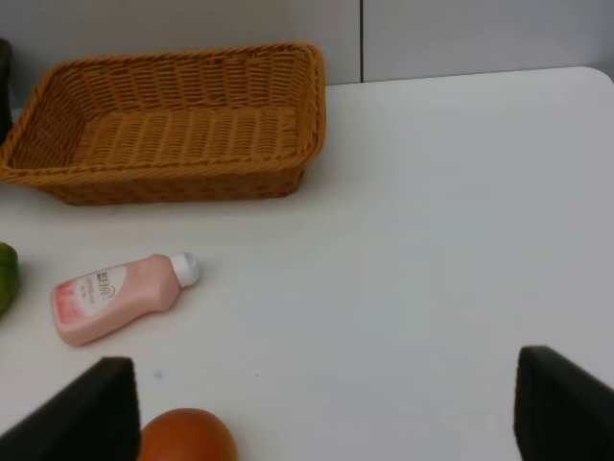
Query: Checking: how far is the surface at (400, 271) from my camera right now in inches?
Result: 19.0 inches.
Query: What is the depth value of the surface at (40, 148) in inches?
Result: 22.2 inches.
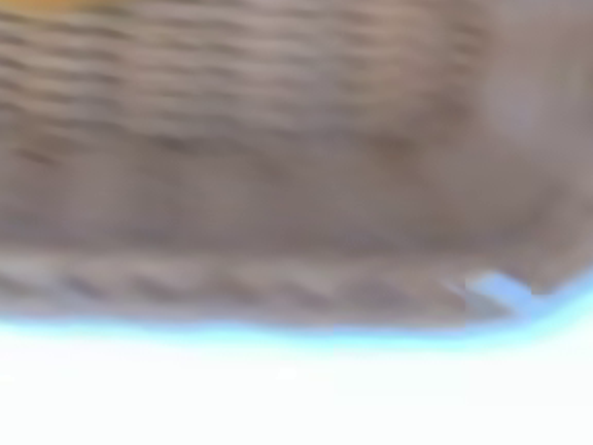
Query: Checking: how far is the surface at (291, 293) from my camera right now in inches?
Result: 9.2 inches.
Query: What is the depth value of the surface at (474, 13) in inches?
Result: 11.6 inches.
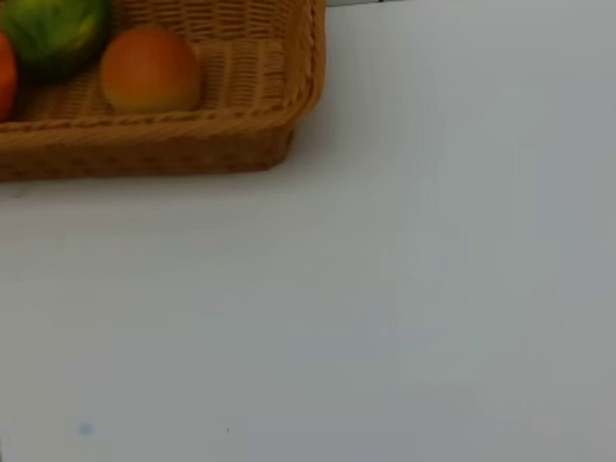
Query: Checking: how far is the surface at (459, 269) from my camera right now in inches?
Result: 19.2 inches.
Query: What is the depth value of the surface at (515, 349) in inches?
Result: 17.6 inches.
